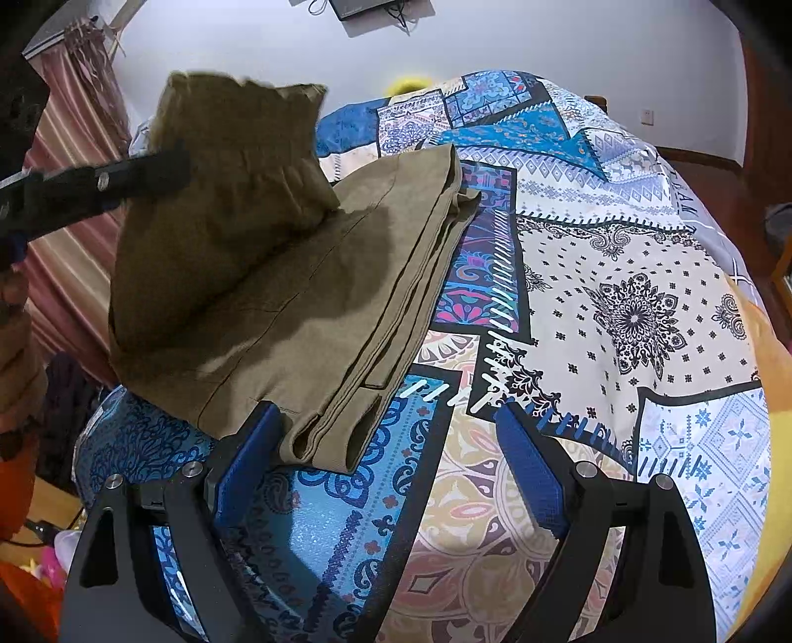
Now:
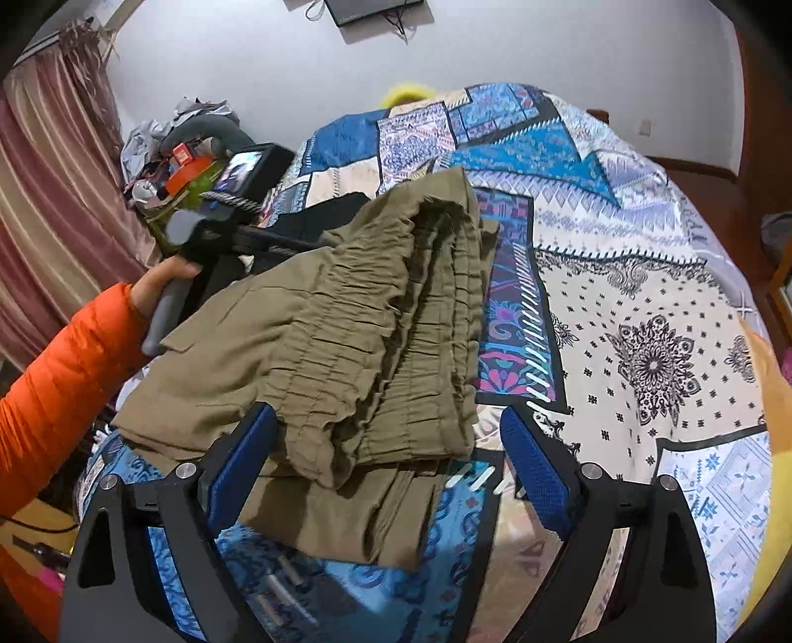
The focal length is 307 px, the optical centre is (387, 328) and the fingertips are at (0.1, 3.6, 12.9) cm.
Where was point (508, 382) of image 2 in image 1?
[472, 315]
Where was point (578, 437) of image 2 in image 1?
[541, 366]
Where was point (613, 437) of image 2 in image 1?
[583, 372]
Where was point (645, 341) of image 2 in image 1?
[626, 297]
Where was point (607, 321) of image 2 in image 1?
[586, 277]
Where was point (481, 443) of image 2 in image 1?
[439, 364]
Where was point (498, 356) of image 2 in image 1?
[464, 293]
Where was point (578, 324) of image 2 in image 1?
[553, 276]
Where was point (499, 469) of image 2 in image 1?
[455, 386]
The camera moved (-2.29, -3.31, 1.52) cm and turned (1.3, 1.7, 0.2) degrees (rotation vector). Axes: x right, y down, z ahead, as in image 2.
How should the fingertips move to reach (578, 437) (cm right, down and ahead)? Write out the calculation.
Same point in image 1: (541, 366)
Lens distortion: too large to triangulate
Estimated depth ≈ 12.4 cm
Right of the camera ≈ 9.5 cm
Down from the camera ≈ 5.5 cm
Offset = (right, down, depth) − fingertips = (9.5, 5.5, 12.4) − (0.1, 3.6, 12.9) = (9.4, 1.9, -0.5) cm
Between the fingers? no
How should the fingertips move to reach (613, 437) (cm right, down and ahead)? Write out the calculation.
Same point in image 1: (583, 372)
Lens distortion: too large to triangulate
Estimated depth ≈ 12.4 cm
Right of the camera ≈ 12.2 cm
Down from the camera ≈ 5.9 cm
Offset = (right, down, depth) − fingertips = (12.2, 5.9, 12.4) − (0.1, 3.6, 12.9) = (12.1, 2.3, -0.5) cm
Between the fingers? no
